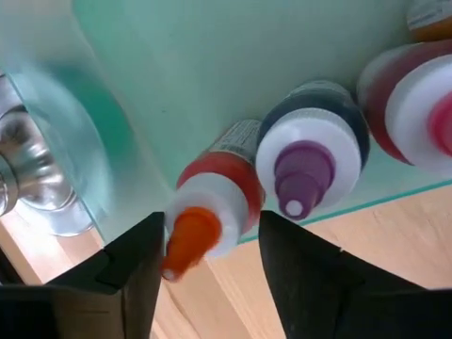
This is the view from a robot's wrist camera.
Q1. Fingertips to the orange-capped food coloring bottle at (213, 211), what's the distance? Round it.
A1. 1 centimetre

